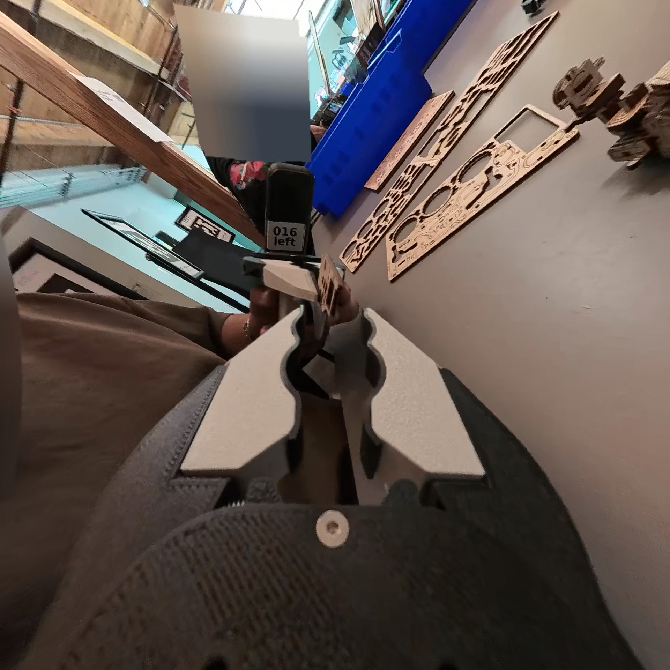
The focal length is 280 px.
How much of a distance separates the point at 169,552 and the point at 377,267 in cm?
31.4

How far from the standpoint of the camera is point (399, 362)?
9.6cm

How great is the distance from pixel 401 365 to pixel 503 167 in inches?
9.07

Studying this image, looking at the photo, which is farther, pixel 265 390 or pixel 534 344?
pixel 534 344

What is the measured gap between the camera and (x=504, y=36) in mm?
371

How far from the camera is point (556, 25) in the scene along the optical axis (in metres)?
0.278

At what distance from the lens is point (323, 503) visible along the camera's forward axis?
0.643 feet

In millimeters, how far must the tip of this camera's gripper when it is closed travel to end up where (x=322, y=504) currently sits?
139

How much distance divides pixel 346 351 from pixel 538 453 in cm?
18.9

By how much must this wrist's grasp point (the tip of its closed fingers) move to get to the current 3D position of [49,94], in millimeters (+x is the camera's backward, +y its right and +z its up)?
(-1257, -1431, 1191)

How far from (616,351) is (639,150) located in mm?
101

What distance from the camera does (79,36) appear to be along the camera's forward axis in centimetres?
304.5

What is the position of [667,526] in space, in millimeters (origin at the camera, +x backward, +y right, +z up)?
(-84, 99, -57)

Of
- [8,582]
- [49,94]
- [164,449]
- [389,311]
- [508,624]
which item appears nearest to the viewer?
[508,624]

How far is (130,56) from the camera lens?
11.979 feet

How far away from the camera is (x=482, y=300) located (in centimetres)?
18.1

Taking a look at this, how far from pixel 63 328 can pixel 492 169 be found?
16.00 inches

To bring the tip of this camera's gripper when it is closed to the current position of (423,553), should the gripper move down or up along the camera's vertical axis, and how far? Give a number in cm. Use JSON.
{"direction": "down", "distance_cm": 5.1}

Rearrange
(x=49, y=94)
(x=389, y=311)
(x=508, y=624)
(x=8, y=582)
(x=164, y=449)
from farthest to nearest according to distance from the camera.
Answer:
1. (x=49, y=94)
2. (x=389, y=311)
3. (x=8, y=582)
4. (x=164, y=449)
5. (x=508, y=624)

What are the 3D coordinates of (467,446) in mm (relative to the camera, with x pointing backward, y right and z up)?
(-68, 32, -27)

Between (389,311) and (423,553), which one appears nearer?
(423,553)

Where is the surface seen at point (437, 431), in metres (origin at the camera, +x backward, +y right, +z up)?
(-0.072, 0.026, -0.025)

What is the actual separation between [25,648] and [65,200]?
16.619 ft

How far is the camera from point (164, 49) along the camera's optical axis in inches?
174.64

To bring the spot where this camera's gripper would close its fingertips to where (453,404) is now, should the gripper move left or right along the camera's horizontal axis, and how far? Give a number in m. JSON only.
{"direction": "right", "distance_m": 0.034}

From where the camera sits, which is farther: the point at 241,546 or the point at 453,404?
the point at 453,404

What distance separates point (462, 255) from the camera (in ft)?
0.719
